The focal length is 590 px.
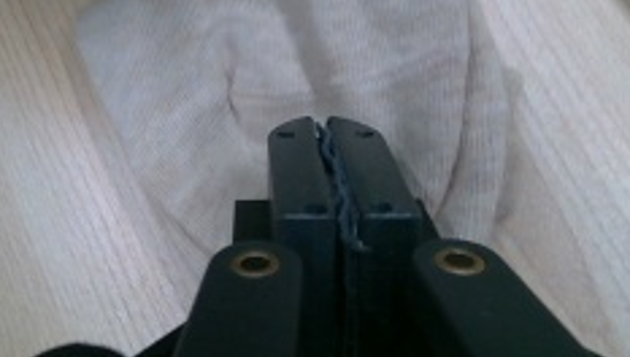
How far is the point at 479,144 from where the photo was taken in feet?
0.399

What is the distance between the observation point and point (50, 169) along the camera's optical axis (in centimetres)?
13.6

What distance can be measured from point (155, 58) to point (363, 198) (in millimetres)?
83

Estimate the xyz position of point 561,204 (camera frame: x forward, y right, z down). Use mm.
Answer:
(132, 53, 5)

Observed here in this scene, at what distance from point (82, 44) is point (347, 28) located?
2.61 inches

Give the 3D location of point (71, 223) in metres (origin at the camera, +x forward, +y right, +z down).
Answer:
(0.134, -0.056, 0.010)

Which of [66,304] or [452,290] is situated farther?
[66,304]

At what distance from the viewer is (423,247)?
0.066 metres

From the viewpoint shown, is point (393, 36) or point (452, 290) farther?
point (393, 36)

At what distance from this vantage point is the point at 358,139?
0.084m

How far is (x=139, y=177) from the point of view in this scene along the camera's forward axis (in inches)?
5.22

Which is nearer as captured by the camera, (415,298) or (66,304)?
(415,298)

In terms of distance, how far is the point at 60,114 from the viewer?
0.139m

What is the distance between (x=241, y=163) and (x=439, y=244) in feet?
0.195

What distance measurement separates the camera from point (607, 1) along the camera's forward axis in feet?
0.459

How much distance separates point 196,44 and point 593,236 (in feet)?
0.313

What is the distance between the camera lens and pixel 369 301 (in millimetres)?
67

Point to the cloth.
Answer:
[320,4]
